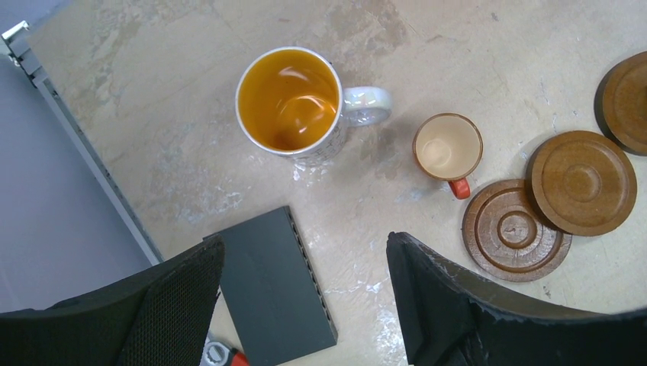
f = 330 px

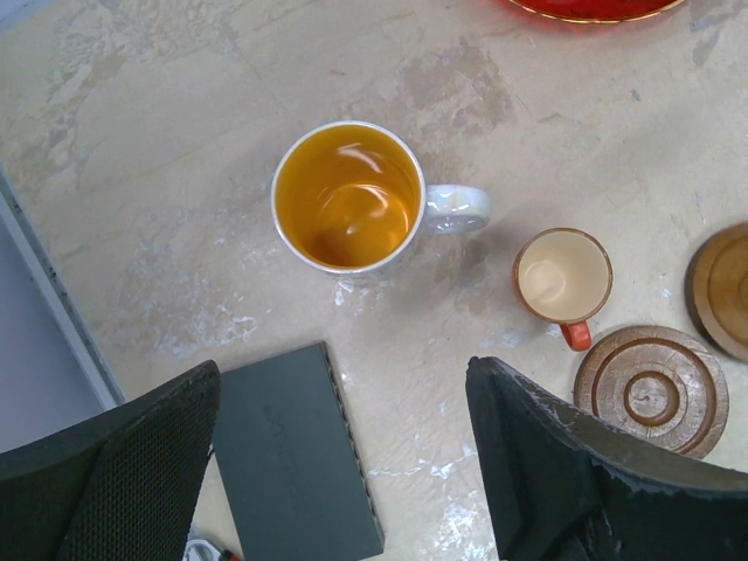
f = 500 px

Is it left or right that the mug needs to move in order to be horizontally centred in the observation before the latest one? left
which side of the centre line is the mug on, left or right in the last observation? right
